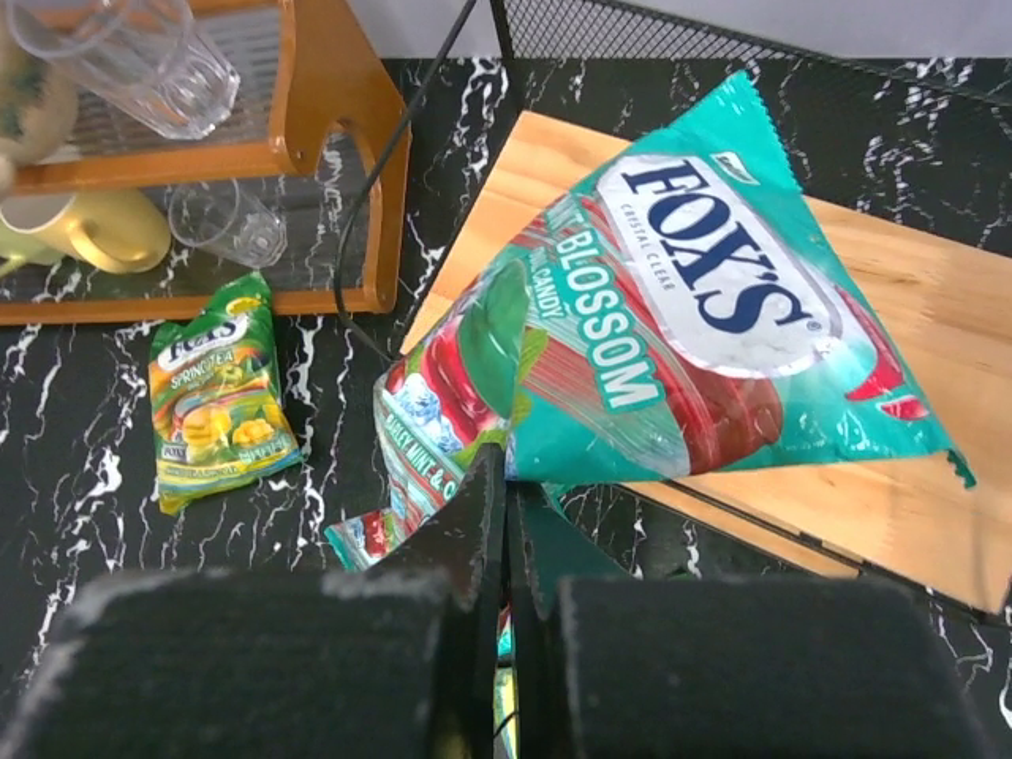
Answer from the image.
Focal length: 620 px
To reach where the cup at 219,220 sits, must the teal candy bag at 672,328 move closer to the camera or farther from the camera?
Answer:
Farther.
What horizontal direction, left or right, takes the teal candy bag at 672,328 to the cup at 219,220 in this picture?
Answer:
Left.
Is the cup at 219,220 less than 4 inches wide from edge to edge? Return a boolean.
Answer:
True
